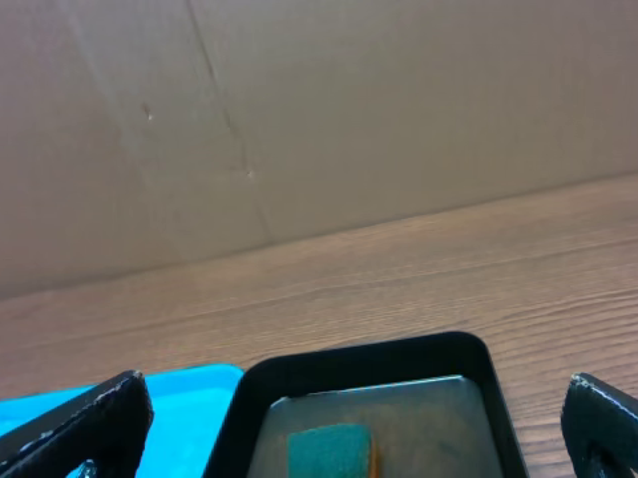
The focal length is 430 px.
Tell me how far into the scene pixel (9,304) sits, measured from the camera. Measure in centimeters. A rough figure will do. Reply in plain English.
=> In this image, the depth of pixel (9,304) is roughly 73 cm.
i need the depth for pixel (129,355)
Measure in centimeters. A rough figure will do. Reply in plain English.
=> The depth of pixel (129,355) is 49 cm.
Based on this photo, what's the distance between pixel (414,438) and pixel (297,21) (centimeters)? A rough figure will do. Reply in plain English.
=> Pixel (414,438) and pixel (297,21) sit about 47 cm from each other.
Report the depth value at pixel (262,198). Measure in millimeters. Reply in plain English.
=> Measured from the camera, pixel (262,198) is 630 mm away.
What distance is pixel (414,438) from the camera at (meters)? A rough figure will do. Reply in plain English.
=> Pixel (414,438) appears at a camera distance of 0.29 m.
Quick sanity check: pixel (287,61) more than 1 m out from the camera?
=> no
